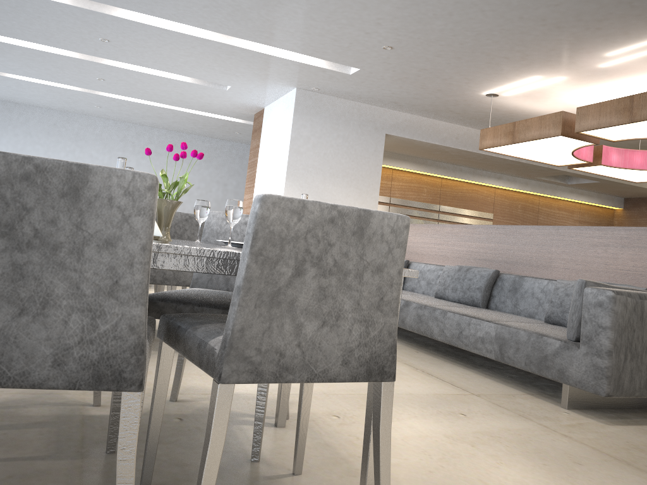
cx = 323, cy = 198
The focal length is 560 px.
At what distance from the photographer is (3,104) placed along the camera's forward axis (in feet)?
30.9

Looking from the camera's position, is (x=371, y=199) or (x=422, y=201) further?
(x=422, y=201)

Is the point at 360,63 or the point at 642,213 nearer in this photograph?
the point at 360,63

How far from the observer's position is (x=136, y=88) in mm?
7560

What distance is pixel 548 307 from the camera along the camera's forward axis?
3598mm

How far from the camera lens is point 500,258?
4.50m

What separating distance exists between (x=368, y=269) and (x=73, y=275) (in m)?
0.59

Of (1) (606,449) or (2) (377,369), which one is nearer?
(2) (377,369)

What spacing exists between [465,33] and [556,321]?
235cm

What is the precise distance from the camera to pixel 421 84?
5.97 metres

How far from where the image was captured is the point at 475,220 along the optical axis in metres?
9.14

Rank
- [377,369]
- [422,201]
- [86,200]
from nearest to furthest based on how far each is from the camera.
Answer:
1. [86,200]
2. [377,369]
3. [422,201]

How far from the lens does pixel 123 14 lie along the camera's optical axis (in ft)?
16.5

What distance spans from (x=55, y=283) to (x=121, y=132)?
985 cm

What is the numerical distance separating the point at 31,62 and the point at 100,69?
869mm

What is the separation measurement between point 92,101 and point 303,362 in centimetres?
857

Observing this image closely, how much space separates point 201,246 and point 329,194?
5430 mm

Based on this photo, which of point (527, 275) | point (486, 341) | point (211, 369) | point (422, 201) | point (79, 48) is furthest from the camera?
point (422, 201)

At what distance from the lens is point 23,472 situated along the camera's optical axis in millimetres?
1448

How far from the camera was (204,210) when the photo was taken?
1815 mm

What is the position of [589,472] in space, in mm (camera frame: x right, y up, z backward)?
(921, -946, -1932)

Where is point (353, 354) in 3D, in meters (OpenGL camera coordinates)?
(0.07, -0.34, -1.22)

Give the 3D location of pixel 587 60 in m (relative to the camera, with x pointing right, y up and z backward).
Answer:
(2.26, 1.18, -4.77)
